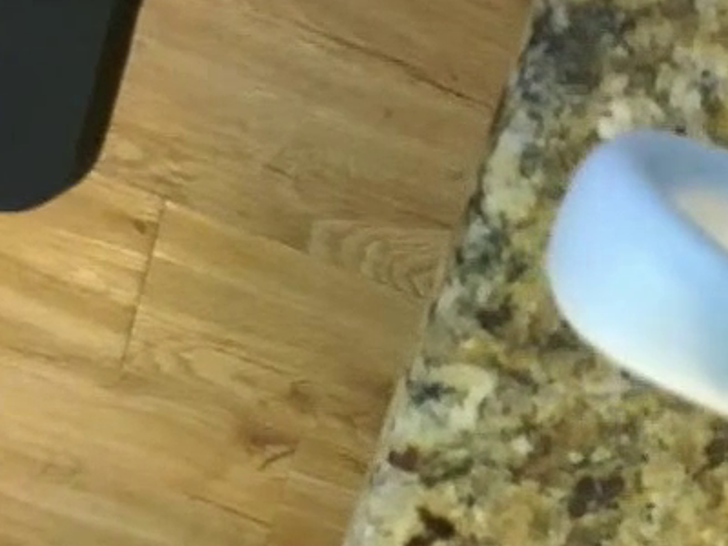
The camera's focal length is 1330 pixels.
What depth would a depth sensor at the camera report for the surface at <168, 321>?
Maybe 124.0 centimetres.
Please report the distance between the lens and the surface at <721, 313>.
Around 14.0 centimetres.
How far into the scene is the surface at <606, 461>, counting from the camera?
The surface at <606, 461> sits about 26.4 centimetres away.
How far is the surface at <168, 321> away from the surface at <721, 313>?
The distance is about 111.9 centimetres.
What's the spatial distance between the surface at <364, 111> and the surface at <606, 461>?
About 88.6 centimetres, straight-line.
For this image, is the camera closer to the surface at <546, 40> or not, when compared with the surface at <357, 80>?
yes
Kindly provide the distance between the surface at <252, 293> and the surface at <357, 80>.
Around 21.4 centimetres.
